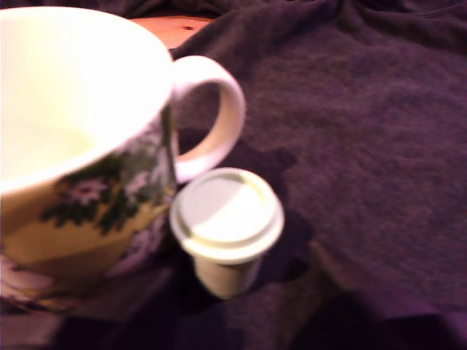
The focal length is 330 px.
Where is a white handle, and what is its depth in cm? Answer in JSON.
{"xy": [193, 71], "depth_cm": 11.0}
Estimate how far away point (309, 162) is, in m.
0.176
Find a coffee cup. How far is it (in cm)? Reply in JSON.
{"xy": [93, 167], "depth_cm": 6.9}
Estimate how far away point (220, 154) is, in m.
0.143
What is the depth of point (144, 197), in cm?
8.8
